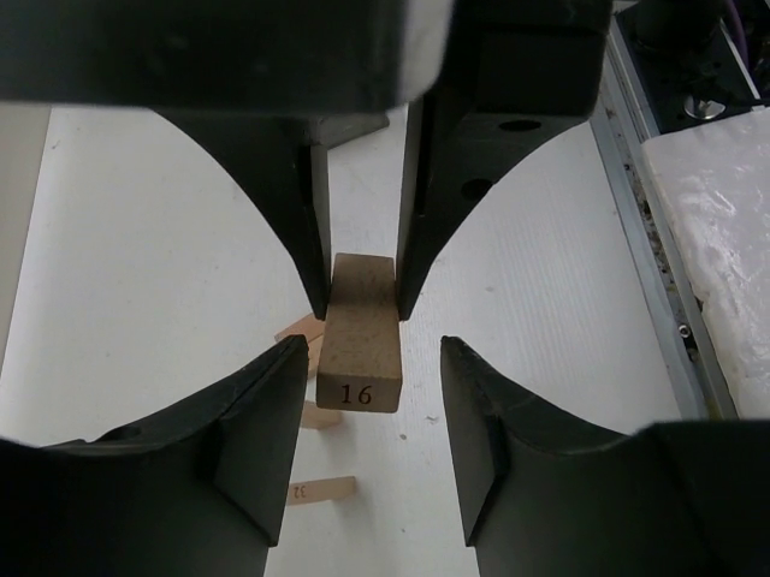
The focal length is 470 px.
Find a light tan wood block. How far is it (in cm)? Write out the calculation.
Location: (359, 367)
Opposite edges: (325, 329), (398, 336)
Size in the image = √((398 - 325)² + (336 - 329)²) = 73 px
True size ≈ 2.3 cm
Depth = focal length × true size / size in the image = 470 × 2.3 / 73 = 14.8 cm
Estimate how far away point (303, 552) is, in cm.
38.4
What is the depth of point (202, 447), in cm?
7.0
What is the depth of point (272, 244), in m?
0.49
